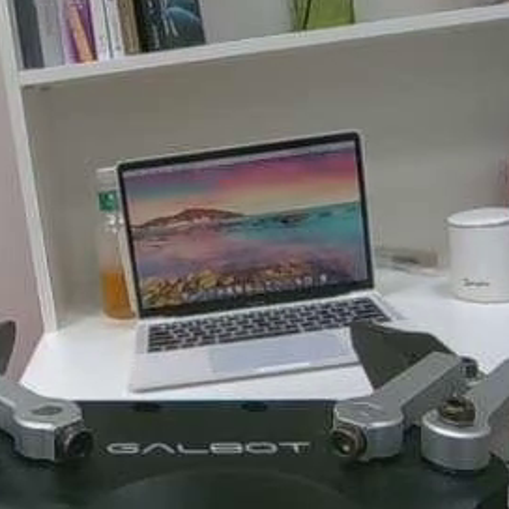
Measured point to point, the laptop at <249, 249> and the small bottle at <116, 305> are 8.0 inches apart.
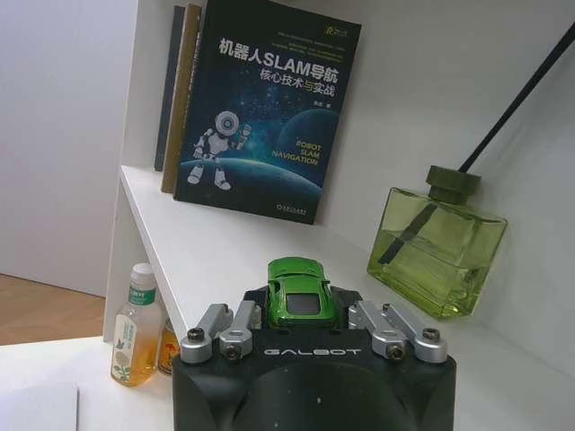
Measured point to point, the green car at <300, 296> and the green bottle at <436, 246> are 5.9 inches apart.
